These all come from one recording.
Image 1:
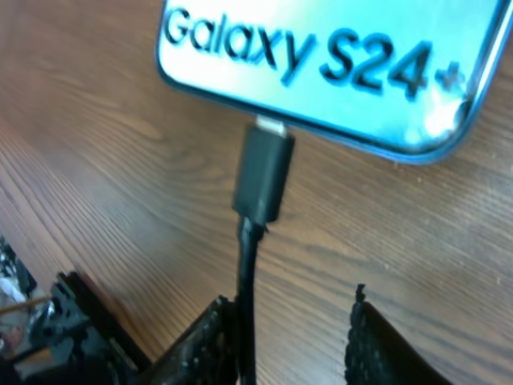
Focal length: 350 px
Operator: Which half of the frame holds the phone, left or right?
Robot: right
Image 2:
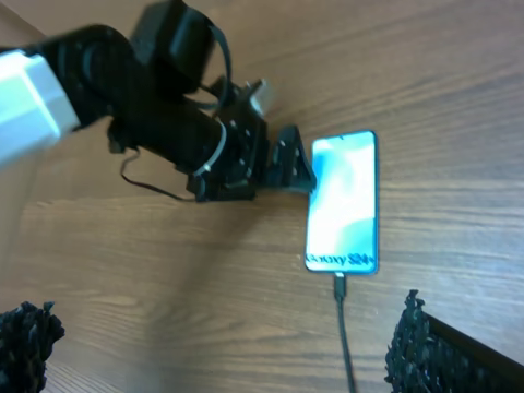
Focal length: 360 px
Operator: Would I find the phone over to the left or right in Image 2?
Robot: right
